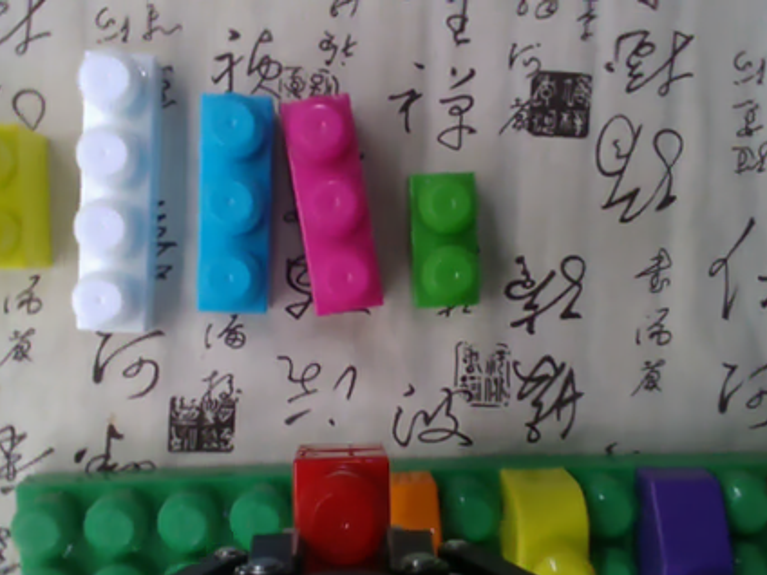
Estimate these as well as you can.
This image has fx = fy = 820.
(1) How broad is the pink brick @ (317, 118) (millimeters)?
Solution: 29
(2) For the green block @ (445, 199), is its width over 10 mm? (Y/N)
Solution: Y.
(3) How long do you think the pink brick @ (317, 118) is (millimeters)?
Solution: 89
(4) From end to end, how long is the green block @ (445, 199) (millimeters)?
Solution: 58
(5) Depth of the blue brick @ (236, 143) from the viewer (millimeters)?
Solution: 332
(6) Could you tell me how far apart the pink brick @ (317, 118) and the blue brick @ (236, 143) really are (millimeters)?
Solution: 35
